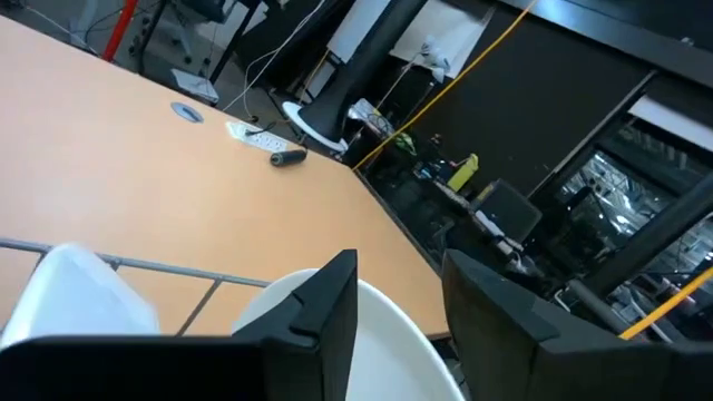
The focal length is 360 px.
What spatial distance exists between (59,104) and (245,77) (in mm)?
3163

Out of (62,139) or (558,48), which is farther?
(558,48)

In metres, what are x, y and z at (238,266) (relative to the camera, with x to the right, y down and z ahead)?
(-0.178, 0.092, 0.531)

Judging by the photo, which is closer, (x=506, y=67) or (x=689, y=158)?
(x=689, y=158)

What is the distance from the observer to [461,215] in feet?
6.040

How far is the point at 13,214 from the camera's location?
37.3 cm

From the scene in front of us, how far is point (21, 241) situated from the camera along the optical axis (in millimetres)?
352

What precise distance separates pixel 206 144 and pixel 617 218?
3155mm

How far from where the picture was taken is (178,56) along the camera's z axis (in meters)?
3.078

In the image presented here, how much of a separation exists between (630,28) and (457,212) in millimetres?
2277

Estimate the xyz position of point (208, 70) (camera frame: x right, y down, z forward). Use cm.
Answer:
(-131.9, -116.7, 313.3)

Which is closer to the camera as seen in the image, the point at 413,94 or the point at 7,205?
the point at 7,205

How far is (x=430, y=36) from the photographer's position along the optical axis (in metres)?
3.668

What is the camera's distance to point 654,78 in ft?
8.654

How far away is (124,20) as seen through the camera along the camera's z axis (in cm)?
215.1

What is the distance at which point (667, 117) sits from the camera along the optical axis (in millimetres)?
2573

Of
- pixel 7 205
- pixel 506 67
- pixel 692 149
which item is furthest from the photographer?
pixel 506 67

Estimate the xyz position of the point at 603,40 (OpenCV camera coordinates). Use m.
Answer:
(1.924, -1.294, 2.819)

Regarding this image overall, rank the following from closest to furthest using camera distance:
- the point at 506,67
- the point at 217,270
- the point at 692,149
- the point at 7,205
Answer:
the point at 7,205
the point at 217,270
the point at 692,149
the point at 506,67

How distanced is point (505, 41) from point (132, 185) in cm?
349.5

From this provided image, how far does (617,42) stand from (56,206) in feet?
11.656

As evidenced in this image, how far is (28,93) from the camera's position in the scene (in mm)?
536

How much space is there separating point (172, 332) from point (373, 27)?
1.644 meters
